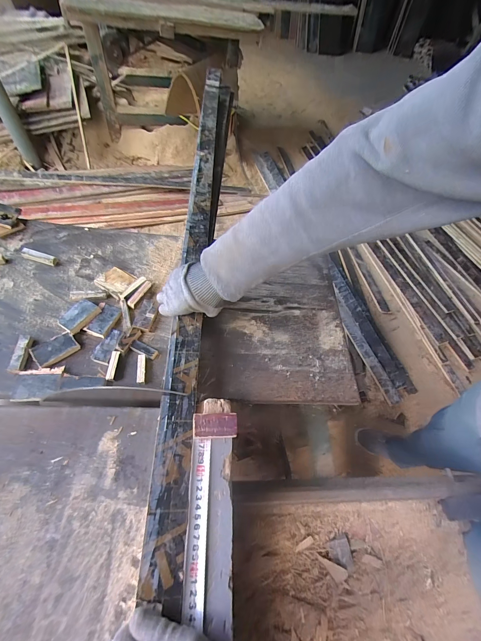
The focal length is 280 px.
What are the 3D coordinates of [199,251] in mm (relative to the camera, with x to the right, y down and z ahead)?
(-85, -140, 571)

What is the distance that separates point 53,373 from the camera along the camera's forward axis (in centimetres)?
44.3

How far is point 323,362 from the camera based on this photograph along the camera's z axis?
0.550 meters

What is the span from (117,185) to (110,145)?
358 mm

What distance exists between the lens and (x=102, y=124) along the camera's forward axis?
5.448ft

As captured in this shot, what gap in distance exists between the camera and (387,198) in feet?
0.999

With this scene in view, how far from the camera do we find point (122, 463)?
0.410 meters

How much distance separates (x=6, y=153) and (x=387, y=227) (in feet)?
6.244

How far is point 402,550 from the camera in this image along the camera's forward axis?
1.544 ft

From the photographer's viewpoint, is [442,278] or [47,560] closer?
[47,560]

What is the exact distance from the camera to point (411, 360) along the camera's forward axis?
4.846 feet

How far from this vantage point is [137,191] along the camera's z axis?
165.5 centimetres

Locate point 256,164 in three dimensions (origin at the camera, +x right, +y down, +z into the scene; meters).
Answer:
(0.124, -1.194, 2.135)

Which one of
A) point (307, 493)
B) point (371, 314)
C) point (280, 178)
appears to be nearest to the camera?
point (307, 493)

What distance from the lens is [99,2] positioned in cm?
104.6

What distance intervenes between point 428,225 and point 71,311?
55.5 cm

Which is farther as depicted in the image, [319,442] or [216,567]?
[319,442]

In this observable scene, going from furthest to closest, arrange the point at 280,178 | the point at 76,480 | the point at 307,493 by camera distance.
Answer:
1. the point at 280,178
2. the point at 307,493
3. the point at 76,480

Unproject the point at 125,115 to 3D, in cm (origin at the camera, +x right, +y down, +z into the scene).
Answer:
(-67.1, -120.2, 163.6)

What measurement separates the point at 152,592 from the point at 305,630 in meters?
0.255

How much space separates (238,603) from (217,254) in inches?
19.77

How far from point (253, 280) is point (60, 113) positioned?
5.687 ft

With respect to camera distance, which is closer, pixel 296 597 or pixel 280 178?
pixel 296 597
